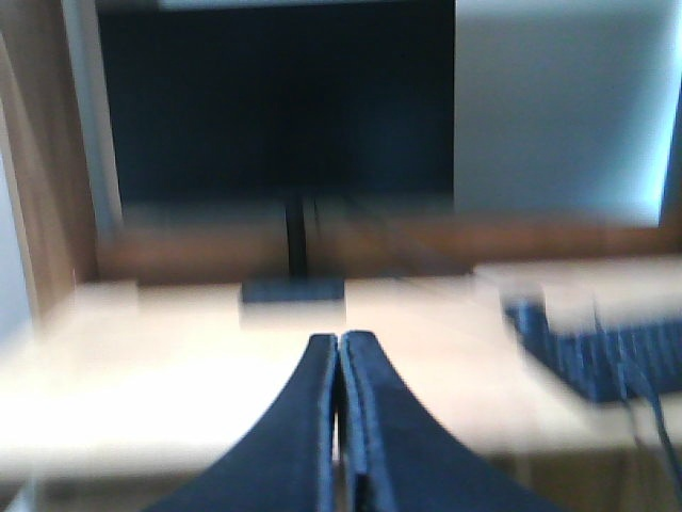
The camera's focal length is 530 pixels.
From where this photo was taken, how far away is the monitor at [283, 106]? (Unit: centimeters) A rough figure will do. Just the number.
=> 85
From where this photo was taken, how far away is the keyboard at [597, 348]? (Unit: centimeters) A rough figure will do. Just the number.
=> 62
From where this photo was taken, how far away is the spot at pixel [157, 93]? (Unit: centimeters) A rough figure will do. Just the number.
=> 83
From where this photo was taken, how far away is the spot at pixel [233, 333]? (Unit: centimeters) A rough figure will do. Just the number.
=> 77
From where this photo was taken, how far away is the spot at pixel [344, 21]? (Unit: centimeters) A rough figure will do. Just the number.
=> 82
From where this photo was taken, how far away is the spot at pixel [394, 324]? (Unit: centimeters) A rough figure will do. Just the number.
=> 77
